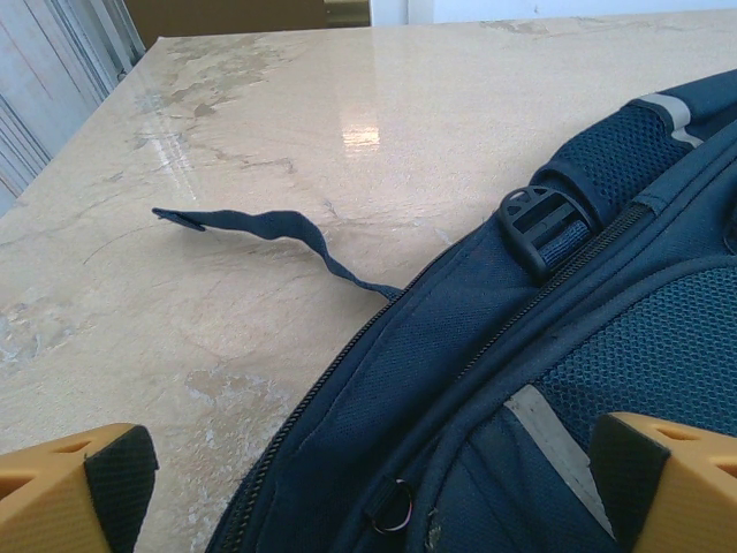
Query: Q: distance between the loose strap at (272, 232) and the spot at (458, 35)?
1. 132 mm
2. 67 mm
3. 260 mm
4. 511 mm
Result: 3
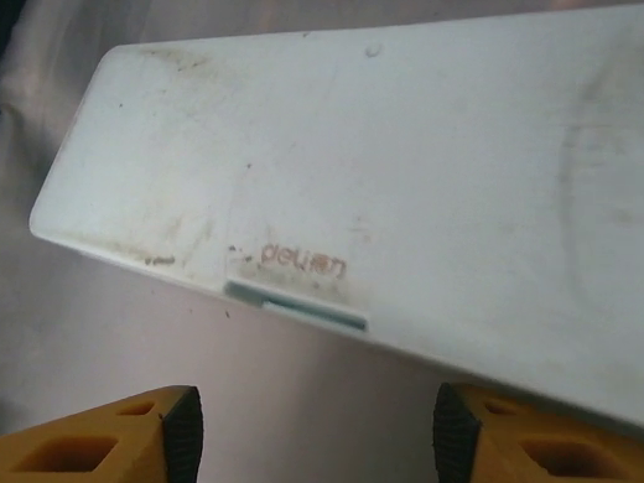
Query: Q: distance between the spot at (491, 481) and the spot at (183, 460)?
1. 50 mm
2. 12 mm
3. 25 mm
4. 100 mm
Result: 1
